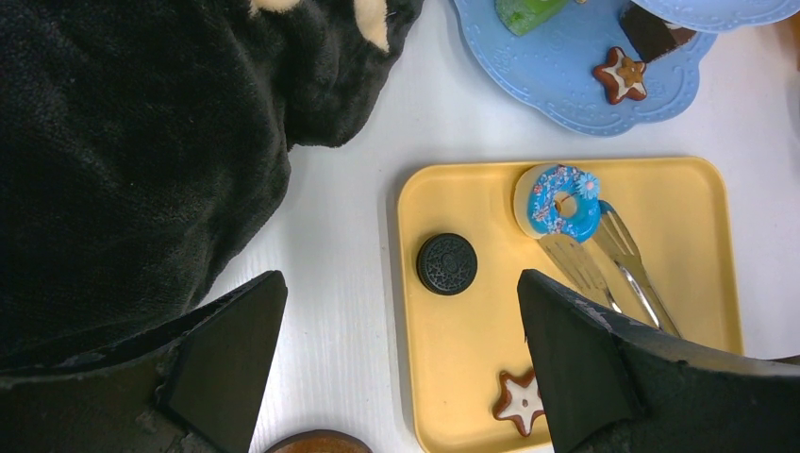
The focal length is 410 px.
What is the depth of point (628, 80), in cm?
34.5
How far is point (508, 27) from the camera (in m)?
0.333
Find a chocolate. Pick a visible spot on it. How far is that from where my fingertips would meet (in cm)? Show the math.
Where the fingertips would meet: pixel (401, 278), depth ≈ 14.9 cm
Chocolate: pixel (657, 37), depth ≈ 34.4 cm
Forward = object depth − fingertip depth = 34.4 − 14.9 = 19.5 cm
Right of the fingertips ≈ 21.6 cm
Down from the fingertips ≈ -18.1 cm
Distance = √(forward² + right² + down²) = √(19.5² + 21.6² + (-18.1)²) = 34.3 cm
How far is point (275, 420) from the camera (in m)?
0.279
